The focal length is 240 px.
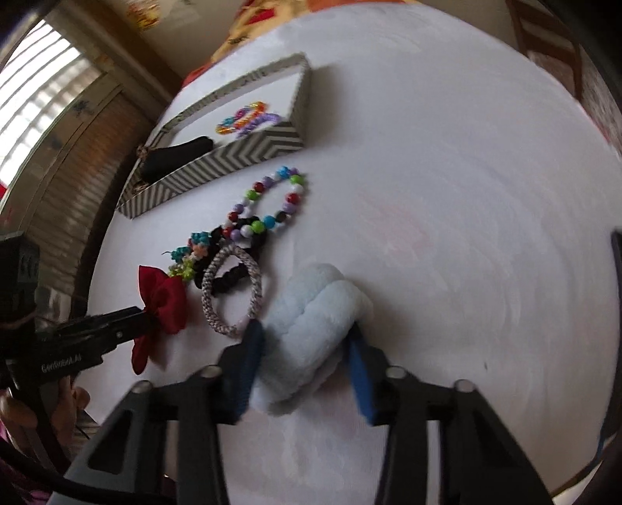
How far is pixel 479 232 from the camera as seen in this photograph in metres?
0.116

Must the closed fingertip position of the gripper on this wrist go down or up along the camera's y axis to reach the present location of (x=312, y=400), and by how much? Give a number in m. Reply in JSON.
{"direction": "down", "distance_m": 0.042}

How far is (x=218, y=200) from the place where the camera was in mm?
226

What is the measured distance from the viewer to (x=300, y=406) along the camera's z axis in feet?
0.406

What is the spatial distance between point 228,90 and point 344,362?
440 millimetres

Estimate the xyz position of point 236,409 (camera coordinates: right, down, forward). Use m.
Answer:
(-0.021, 0.047, 0.066)

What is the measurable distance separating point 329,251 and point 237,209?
87 millimetres

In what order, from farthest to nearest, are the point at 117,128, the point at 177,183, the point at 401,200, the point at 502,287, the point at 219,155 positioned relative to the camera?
the point at 117,128 > the point at 177,183 > the point at 219,155 > the point at 401,200 > the point at 502,287

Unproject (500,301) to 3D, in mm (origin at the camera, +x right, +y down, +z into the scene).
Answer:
(113, 20, 98)

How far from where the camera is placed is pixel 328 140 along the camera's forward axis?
0.640 ft

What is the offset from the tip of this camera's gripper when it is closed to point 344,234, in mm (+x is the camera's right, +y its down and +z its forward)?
(28, -57, 25)

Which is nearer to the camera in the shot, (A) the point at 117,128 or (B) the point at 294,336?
(B) the point at 294,336

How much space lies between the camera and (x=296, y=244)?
6.57 inches

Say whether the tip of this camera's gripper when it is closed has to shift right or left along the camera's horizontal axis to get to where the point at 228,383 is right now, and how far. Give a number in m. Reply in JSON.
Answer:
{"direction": "left", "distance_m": 0.026}

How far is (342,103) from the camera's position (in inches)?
8.35

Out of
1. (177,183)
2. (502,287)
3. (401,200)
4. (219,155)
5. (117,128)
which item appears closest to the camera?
(502,287)

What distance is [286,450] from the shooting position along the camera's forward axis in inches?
4.52

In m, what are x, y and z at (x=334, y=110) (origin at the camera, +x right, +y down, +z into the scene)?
(0.036, -0.163, 0.211)

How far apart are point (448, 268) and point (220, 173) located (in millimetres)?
232

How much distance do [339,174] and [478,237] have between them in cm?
11.3

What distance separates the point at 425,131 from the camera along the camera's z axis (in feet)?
0.517

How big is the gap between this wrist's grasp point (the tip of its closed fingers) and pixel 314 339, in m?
0.030

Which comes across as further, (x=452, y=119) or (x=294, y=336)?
(x=452, y=119)

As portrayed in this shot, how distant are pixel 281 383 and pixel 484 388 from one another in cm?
10.9

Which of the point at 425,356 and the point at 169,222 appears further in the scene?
the point at 169,222

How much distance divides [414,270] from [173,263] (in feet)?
0.716

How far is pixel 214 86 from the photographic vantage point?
37.3 centimetres
